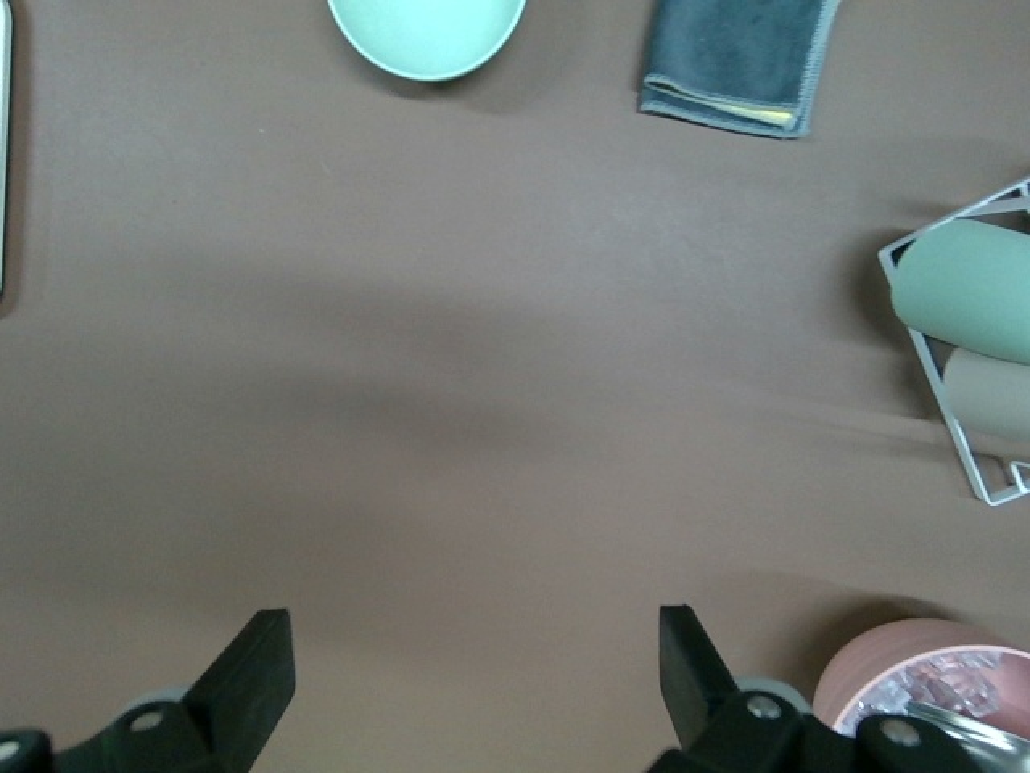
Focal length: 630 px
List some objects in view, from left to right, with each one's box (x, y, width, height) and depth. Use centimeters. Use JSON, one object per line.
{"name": "mint green bowl", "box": [328, 0, 198, 81], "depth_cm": 44.7}
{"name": "blue cloth", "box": [639, 0, 201, 138], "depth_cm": 44.1}
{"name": "pink bowl", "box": [813, 618, 217, 118], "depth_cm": 46.3}
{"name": "green cup", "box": [892, 219, 138, 145], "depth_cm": 37.4}

